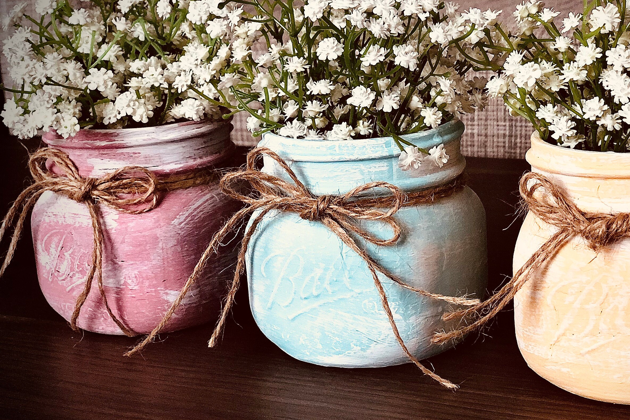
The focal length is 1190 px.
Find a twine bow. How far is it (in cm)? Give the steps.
Pixel: (324, 214)
Edges: (218, 231), (458, 190)
Size in pixels = sqrt((458 - 218)^2 + (231 - 190)^2) = 243 px
Actual size: about 10.1 cm
Distance from the camera = focal length * actual size / size in pixels = 1190 * 10.1 / 243 = 49.5 cm
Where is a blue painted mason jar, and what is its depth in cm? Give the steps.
Pixel: (340, 281)
Edges: (270, 339), (464, 166)
Size in pixels = sqrt((464 - 270)^2 + (339 - 166)^2) = 260 px
Actual size: about 11.0 cm
Distance from the camera = focal length * actual size / size in pixels = 1190 * 11.0 / 260 = 50.3 cm
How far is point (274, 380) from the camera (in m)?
0.51
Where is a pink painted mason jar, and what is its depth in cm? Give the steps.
Pixel: (136, 237)
Edges: (85, 328), (194, 122)
Size in pixels = sqrt((194 - 85)^2 + (328 - 122)^2) = 233 px
Actual size: about 10.7 cm
Distance from the camera = focal length * actual size / size in pixels = 1190 * 10.7 / 233 = 54.6 cm
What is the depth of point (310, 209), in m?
0.49
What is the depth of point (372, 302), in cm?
49.9
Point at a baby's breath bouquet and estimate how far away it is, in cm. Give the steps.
Pixel: (355, 46)
Edges: (245, 23), (482, 82)
Size in pixels = sqrt((482 - 245)^2 + (82 - 23)^2) = 244 px
Actual size: about 10.2 cm
Distance from the camera = focal length * actual size / size in pixels = 1190 * 10.2 / 244 = 49.7 cm
